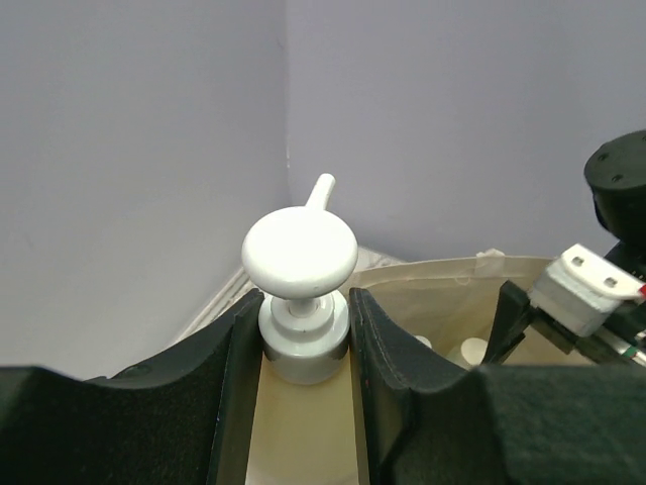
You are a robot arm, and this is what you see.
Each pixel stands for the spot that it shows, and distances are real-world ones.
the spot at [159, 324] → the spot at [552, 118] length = 0.726m
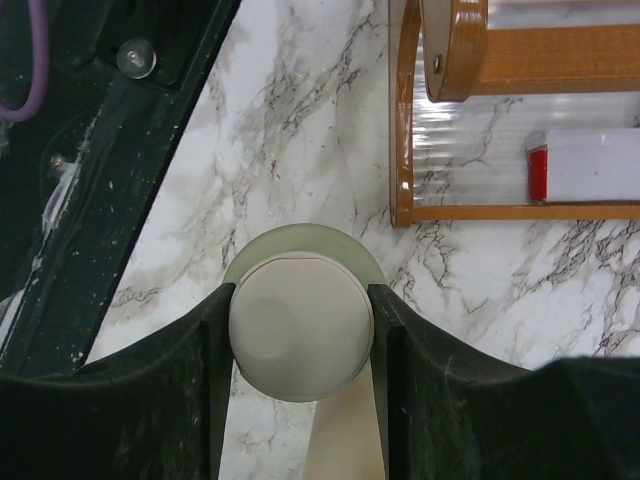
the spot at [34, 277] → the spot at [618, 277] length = 0.440m
